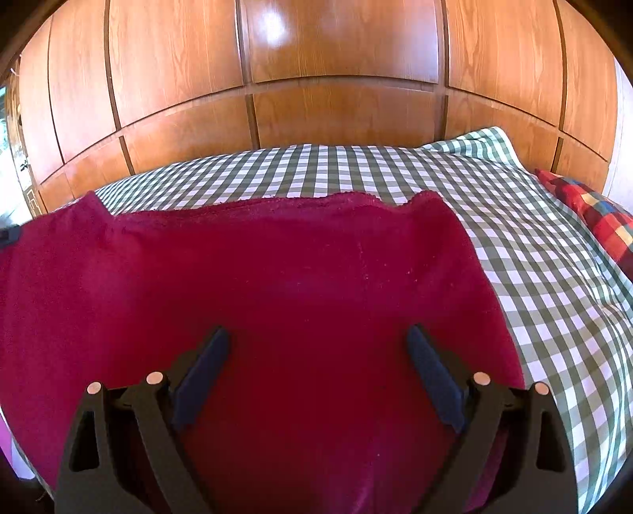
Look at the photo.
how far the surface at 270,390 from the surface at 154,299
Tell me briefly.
Somewhere around 0.104 metres.
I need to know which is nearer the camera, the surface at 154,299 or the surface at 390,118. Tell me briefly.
The surface at 154,299.
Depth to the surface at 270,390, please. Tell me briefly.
Roughly 0.100 metres.
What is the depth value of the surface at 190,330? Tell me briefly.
Close to 0.123 metres.
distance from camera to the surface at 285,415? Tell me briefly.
The depth is 0.091 metres.
